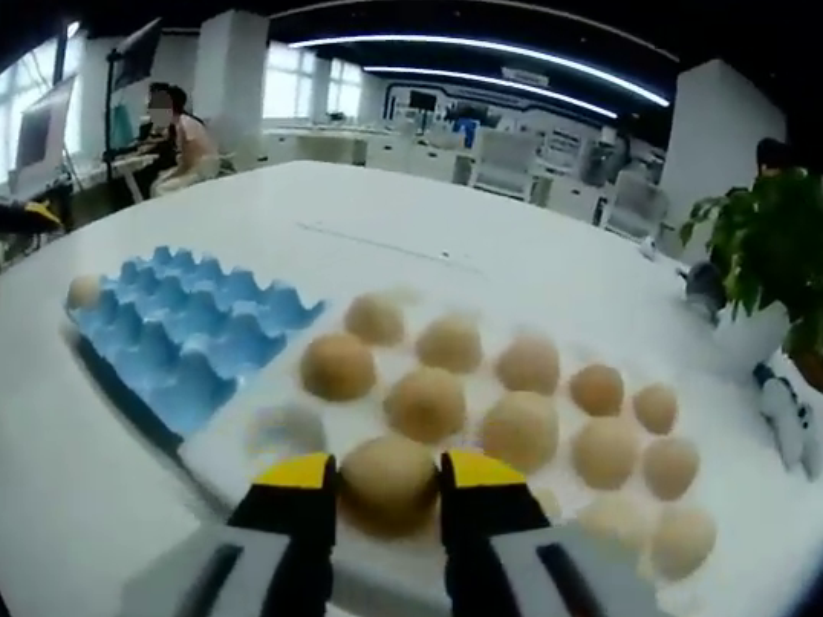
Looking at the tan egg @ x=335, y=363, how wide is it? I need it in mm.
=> 40 mm
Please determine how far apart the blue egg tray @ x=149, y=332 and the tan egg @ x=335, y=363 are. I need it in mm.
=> 137 mm
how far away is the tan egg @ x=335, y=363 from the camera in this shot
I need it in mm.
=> 164 mm
